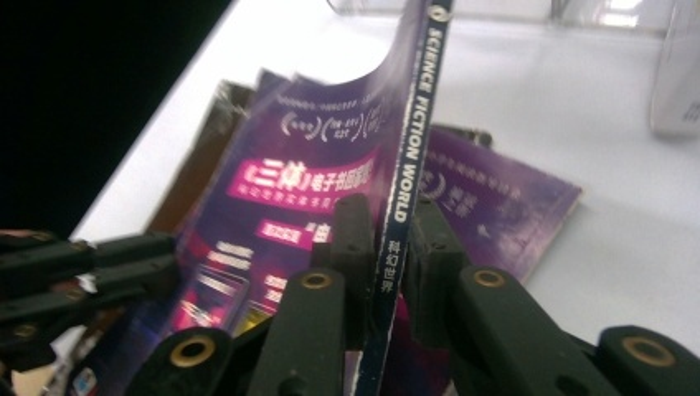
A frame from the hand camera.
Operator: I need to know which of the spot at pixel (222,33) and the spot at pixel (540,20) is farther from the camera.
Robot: spot at pixel (222,33)
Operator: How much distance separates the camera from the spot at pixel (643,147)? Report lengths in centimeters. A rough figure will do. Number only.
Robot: 14
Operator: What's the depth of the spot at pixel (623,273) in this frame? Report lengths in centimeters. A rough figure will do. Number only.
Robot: 13
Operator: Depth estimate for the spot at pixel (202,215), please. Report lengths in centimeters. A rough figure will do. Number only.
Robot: 22
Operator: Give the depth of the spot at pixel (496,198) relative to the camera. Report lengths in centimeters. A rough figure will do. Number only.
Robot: 15
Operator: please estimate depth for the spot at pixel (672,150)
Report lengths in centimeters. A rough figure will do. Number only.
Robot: 14
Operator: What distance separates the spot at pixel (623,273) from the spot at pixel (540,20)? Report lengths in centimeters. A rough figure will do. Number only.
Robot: 13
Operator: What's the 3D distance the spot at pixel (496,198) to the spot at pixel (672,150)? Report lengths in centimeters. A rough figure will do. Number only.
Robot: 7
